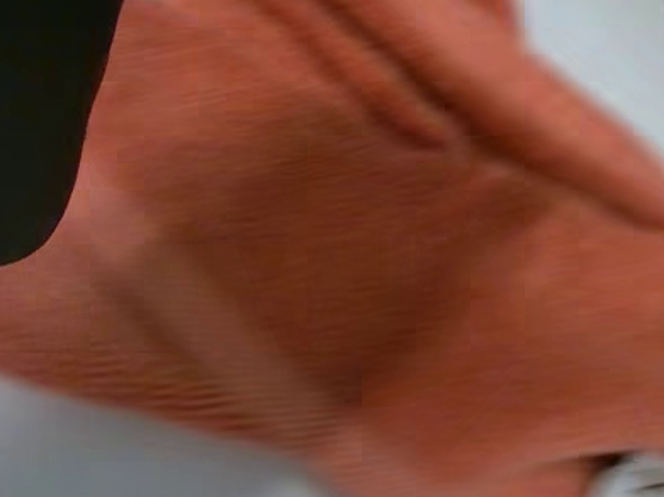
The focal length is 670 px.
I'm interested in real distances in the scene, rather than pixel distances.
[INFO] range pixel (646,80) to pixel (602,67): 46 mm.
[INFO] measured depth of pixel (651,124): 456 mm.
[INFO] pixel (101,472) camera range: 184 mm.
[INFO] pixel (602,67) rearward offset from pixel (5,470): 291 mm.
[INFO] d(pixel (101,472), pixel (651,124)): 423 mm.
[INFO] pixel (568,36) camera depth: 469 mm.
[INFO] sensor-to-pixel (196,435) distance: 196 mm.
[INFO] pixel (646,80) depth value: 486 mm.
